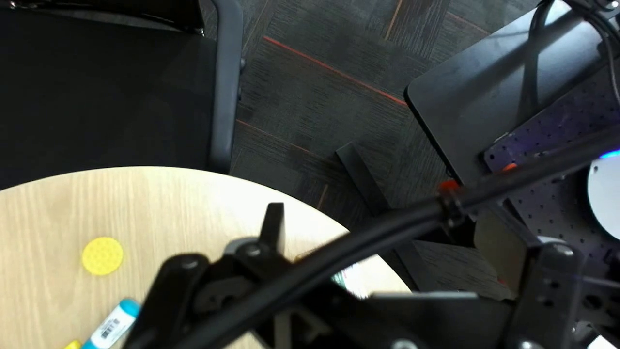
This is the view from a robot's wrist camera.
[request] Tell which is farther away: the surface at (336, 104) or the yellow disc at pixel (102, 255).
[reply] the surface at (336, 104)
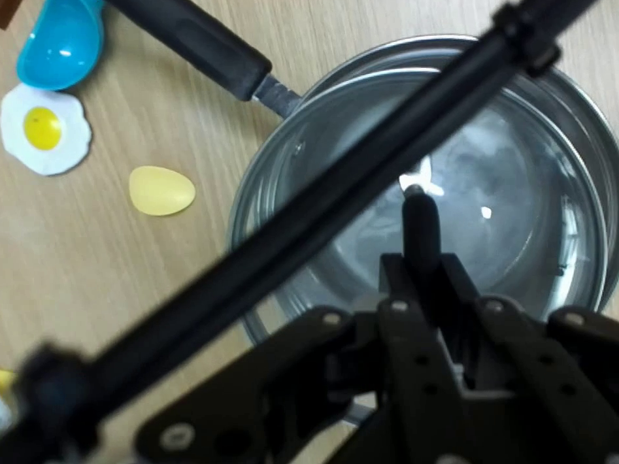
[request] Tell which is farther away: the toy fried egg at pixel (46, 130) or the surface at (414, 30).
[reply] the toy fried egg at pixel (46, 130)
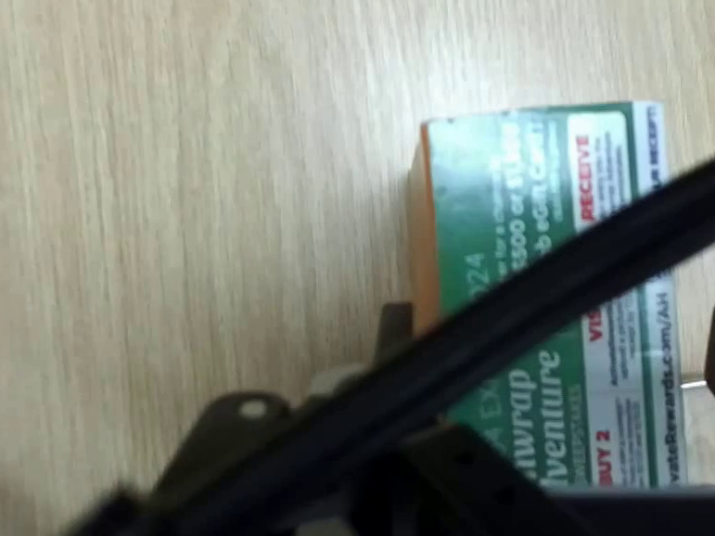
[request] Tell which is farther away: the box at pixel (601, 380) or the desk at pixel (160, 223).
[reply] the desk
